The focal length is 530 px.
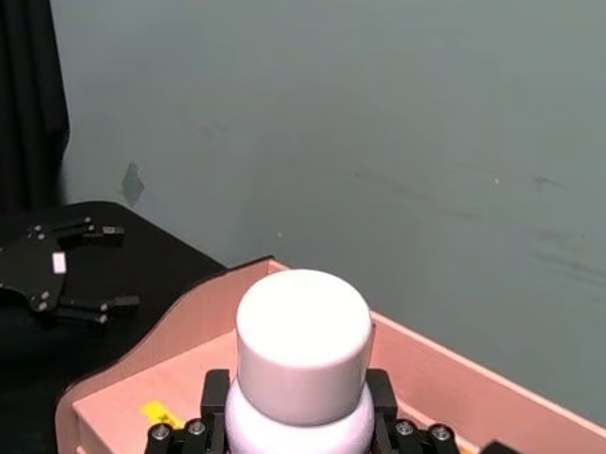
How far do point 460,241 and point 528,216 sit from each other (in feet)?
0.212

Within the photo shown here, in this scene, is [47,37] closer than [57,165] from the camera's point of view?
Yes

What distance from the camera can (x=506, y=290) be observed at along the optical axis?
456 millimetres

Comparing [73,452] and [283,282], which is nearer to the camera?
[283,282]

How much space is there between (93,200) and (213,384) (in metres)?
0.879

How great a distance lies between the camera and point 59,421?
0.325 metres

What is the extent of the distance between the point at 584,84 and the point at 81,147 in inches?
32.30

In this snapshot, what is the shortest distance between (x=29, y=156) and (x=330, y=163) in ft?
2.134

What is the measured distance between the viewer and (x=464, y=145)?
0.453 metres

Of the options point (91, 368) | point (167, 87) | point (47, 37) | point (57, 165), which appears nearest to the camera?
point (91, 368)

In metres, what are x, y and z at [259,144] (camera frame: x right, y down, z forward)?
(-0.053, -0.098, 0.621)

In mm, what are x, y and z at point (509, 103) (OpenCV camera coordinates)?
(161, -97, 419)

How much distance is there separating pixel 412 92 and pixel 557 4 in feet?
0.429

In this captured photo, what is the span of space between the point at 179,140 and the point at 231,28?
7.38 inches

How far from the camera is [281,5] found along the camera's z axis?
0.549 m

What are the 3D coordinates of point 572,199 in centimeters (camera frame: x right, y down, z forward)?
(20.2, -2.1, 40.5)

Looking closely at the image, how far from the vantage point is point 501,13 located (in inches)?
16.02

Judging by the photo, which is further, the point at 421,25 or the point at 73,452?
the point at 421,25

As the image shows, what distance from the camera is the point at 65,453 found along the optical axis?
0.336 meters

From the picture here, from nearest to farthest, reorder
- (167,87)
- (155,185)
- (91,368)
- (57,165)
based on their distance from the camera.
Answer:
(91,368)
(167,87)
(155,185)
(57,165)

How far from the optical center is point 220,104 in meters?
0.652

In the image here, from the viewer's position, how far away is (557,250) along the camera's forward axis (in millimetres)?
421

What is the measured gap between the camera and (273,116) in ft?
1.954
